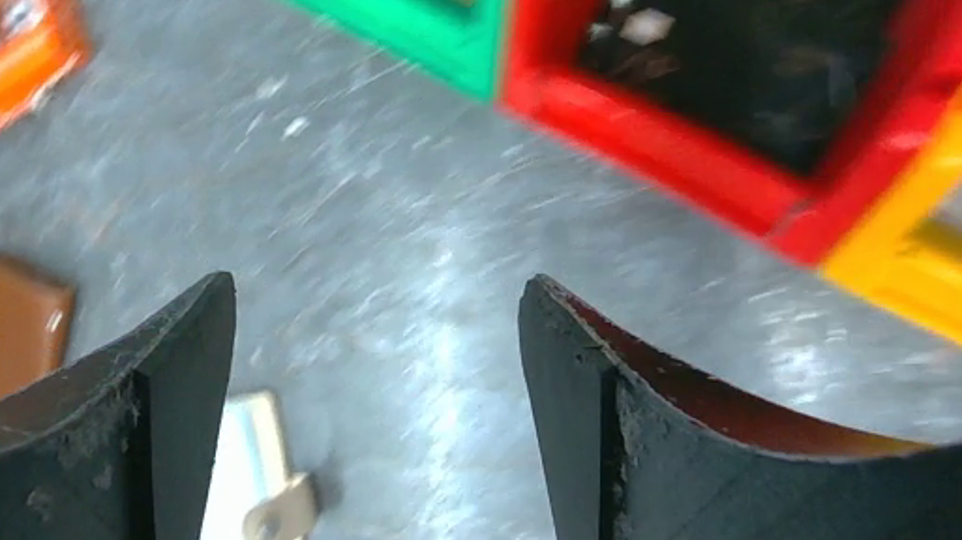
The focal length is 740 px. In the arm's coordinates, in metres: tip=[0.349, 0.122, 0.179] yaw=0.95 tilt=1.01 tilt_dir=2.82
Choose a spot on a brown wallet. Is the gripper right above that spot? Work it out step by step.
Brown wallet: pixel (6, 338)
Spot straight below the gripper: (548, 268)
Error right in the picture ≈ -0.300 m
Error up in the picture ≈ -0.040 m
Picture right, in the arm's axes = (cos(yaw), sin(yaw)) = (cos(0.95), sin(0.95)) = (0.582, 0.813)
Picture up, in the arm's axes = (-sin(yaw), cos(yaw)) = (-0.813, 0.582)
Move = error right × picture right + error up × picture up = -0.300 × (0.582, 0.813) + (-0.040) × (-0.813, 0.582) = (-0.142, -0.267) m
Goal = tip + move = (0.349, 0.122) + (-0.142, -0.267) = (0.207, -0.145) m
Length of the move = √((-0.142)² + (-0.267)²) = 0.302 m
Lined up (within 0.02 m)? 0.302 ≥ 0.02, so no
